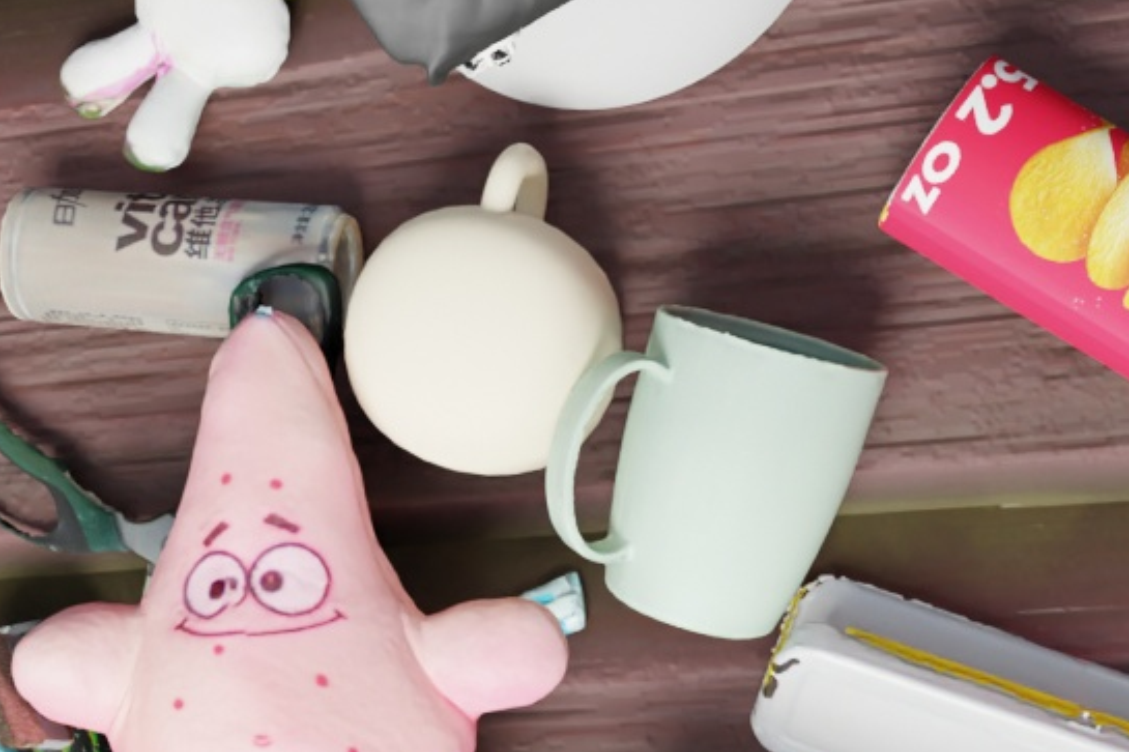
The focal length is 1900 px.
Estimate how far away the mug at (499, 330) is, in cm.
69.1
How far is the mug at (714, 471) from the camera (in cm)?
67.4
